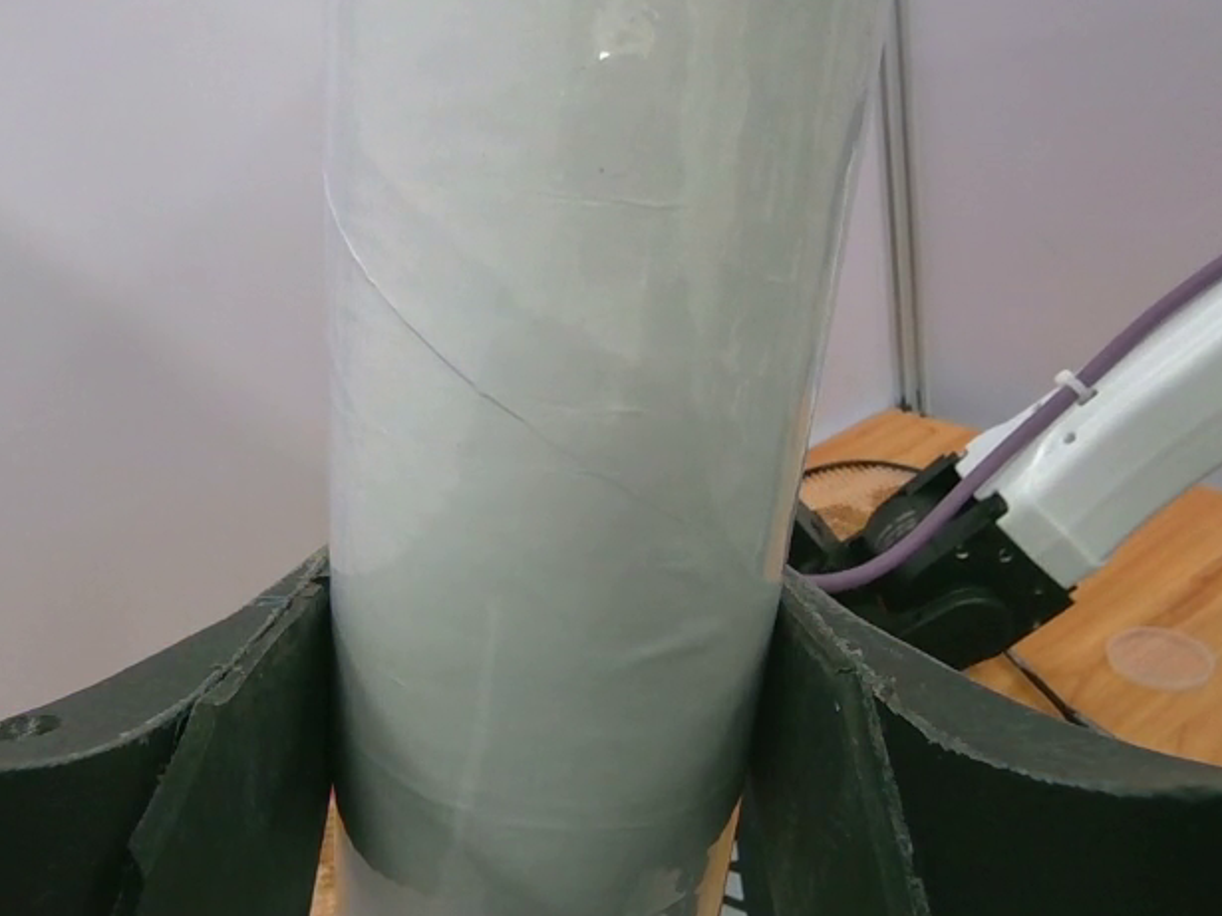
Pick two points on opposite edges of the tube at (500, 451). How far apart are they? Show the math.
Physical size ≈ 5.4 cm
Edge pixels: (332, 451), (801, 451)
Size in the image = 801 − 332 = 469 px
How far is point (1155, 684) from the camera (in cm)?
61.0
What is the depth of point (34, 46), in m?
0.62
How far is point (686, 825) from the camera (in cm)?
10.9
